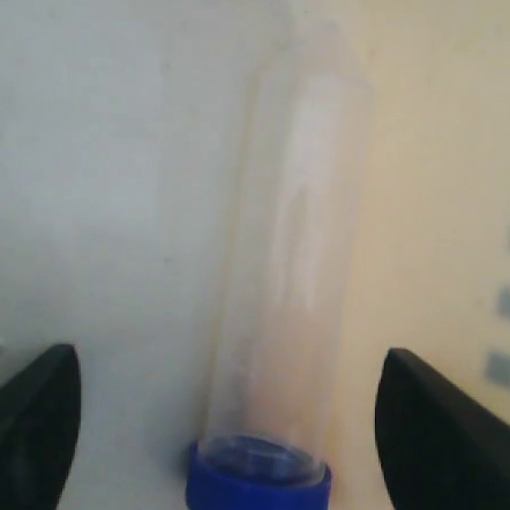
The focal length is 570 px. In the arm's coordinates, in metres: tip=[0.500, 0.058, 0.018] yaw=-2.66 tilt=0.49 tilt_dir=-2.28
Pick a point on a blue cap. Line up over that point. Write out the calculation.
Blue cap: pixel (260, 499)
Spot straight below the gripper: (201, 359)
Offset right in the picture ≈ 0.001 m
Offset up in the picture ≈ -0.020 m
Picture right, in the arm's axes = (cos(yaw), sin(yaw)) = (cos(-2.66), sin(-2.66)) = (-0.886, -0.463)
Picture up, in the arm's axes = (-sin(yaw), cos(yaw)) = (0.463, -0.886)
Move = offset right × picture right + offset up × picture up = 0.001 × (-0.886, -0.463) + (-0.020) × (0.463, -0.886) = (-0.010, 0.017) m
New position = tip + move = (0.500, 0.058) + (-0.010, 0.017) = (0.490, 0.075) m
Length of the move = √((-0.010)² + 0.017²) = 0.01972 m
Lined up before moving (within 0.02 m)? 0.01972 < 0.02, so yes
